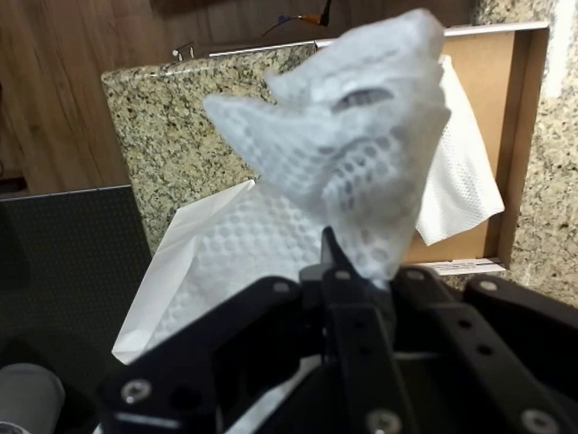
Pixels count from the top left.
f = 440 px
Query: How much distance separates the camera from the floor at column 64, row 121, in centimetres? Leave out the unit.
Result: 150.8
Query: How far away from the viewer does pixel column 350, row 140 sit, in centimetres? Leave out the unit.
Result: 13.2
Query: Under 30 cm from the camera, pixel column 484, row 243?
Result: No.
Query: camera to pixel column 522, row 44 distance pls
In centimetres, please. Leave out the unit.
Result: 65.2
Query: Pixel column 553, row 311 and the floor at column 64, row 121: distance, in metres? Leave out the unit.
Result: 1.668
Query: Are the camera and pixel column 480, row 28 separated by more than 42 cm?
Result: Yes.
